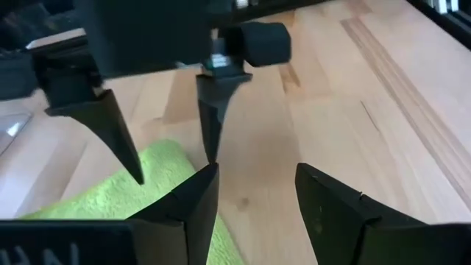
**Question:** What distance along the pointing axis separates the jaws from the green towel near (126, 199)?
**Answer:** 3.3 inches

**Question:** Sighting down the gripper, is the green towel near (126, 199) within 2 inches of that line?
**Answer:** no

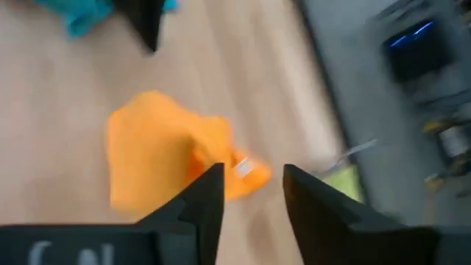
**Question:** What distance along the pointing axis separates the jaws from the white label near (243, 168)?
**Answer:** 8.8 inches

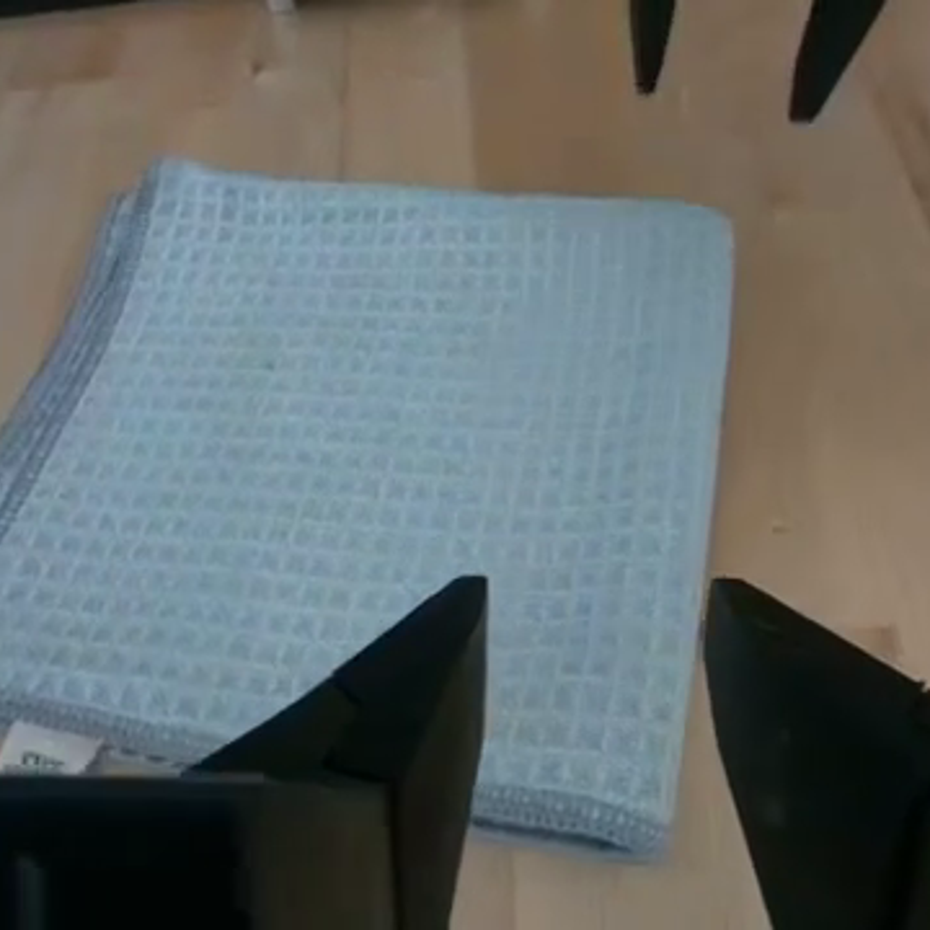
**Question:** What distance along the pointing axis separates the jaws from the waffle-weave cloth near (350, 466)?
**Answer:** 4.7 inches

